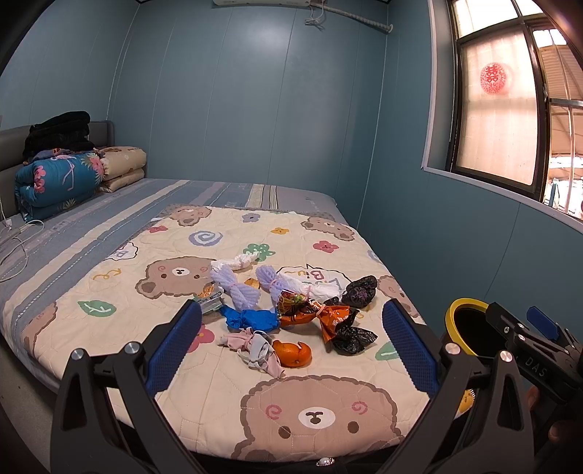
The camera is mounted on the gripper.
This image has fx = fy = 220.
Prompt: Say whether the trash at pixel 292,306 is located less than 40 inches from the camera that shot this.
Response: yes

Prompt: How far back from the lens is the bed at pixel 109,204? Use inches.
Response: 40 inches

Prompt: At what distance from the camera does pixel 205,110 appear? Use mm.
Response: 1614 millimeters

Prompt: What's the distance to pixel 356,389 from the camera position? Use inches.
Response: 11 inches

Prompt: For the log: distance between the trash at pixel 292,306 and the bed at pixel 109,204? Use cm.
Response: 130 centimeters

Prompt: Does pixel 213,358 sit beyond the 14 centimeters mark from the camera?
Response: yes

